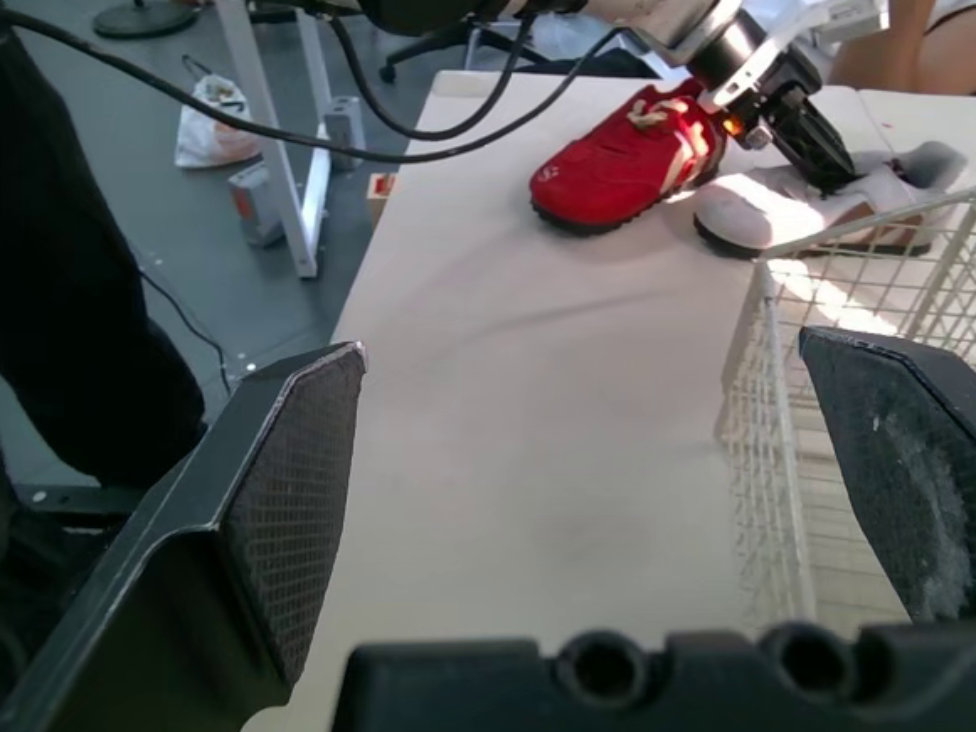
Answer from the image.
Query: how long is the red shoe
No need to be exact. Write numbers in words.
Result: thirteen centimetres
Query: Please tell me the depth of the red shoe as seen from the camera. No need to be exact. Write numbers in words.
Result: forty-three centimetres
